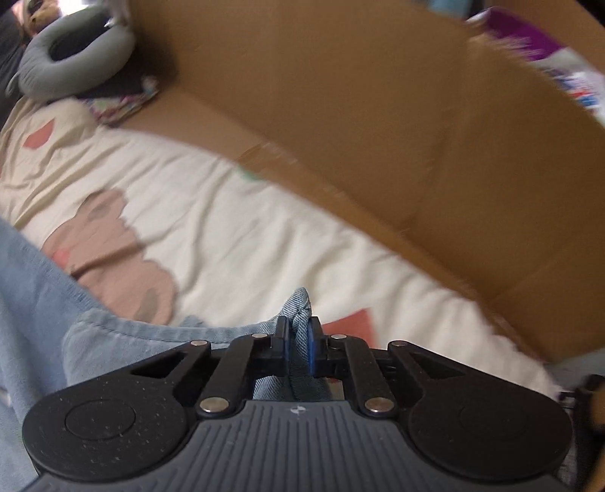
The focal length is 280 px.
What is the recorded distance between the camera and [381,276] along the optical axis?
23.7cm

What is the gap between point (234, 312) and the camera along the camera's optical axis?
21.8cm

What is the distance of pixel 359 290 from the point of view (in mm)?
230

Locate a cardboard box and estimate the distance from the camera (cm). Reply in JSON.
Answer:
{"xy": [378, 125], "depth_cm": 21.8}

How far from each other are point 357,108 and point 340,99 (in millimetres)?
22

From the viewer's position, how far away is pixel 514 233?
0.526 ft

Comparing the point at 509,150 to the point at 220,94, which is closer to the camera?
the point at 509,150

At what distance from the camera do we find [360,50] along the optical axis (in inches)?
7.11

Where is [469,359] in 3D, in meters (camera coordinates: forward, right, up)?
(0.190, 0.135, -0.084)

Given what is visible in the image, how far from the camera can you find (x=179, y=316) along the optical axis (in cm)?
21.2

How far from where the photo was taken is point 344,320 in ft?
0.71

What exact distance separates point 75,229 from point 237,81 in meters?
0.28

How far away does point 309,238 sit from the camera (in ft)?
0.85

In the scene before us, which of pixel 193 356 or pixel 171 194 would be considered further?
pixel 171 194

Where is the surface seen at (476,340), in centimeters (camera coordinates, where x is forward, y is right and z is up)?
(19.7, 14.5, -7.0)

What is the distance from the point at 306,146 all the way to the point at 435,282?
206mm

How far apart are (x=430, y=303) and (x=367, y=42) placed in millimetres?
222

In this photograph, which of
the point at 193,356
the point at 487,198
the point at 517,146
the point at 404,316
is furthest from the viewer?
the point at 404,316
